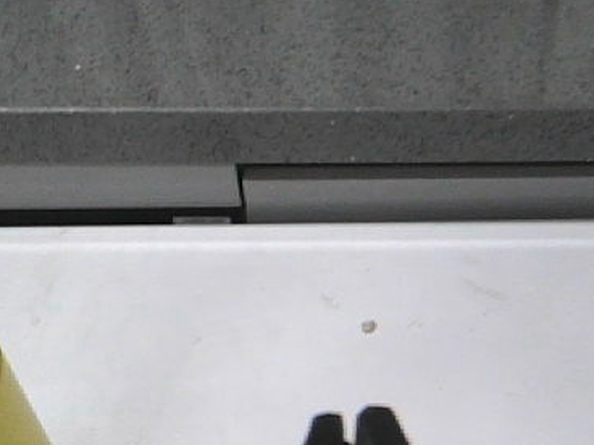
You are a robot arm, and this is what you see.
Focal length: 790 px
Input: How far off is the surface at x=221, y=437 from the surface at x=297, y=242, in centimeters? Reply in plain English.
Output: I'd say 15.0 centimetres.
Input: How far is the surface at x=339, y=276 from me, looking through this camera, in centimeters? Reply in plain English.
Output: Around 49.2 centimetres.
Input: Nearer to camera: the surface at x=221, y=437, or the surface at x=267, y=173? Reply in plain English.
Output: The surface at x=221, y=437.
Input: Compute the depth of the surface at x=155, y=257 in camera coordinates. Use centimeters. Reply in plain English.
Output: Its depth is about 51.5 centimetres.
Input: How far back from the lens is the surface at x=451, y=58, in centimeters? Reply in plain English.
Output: That's 50.0 centimetres.
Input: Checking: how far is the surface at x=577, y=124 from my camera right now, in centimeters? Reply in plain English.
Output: It's 45.7 centimetres away.
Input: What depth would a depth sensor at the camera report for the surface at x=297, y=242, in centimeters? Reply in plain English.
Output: That's 51.7 centimetres.
